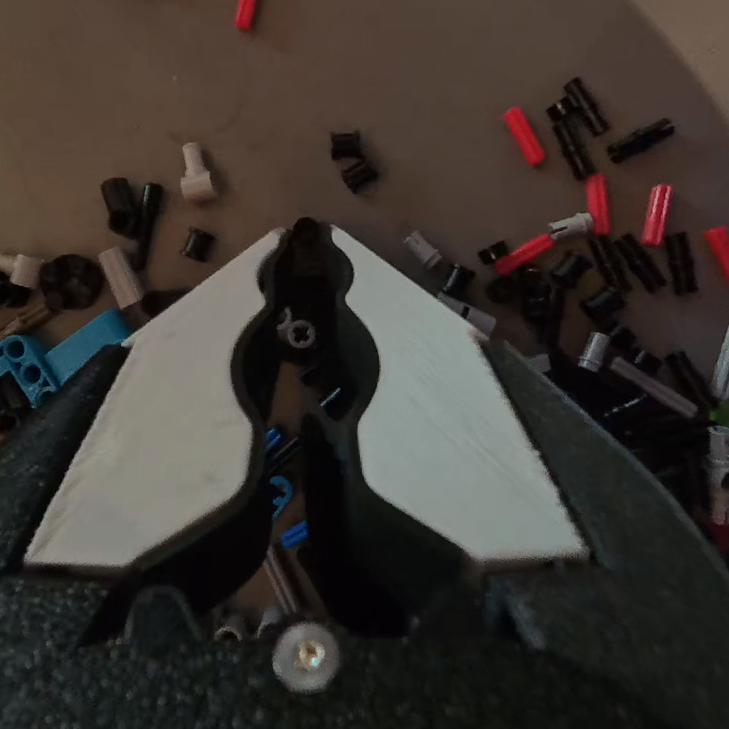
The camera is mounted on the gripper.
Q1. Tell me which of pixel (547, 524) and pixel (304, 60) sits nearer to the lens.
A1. Pixel (547, 524).

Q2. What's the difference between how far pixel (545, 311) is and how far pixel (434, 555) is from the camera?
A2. ~0.081 m.

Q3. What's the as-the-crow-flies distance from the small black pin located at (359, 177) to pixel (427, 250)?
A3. ~0.026 m.

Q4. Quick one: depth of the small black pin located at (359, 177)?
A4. ~0.146 m.

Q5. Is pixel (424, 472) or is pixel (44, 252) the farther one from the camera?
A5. Pixel (44, 252).

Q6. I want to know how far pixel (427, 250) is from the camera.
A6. ~0.149 m.

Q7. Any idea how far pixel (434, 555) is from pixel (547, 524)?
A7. ~0.014 m.

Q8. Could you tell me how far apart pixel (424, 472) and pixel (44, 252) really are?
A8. ~0.130 m.

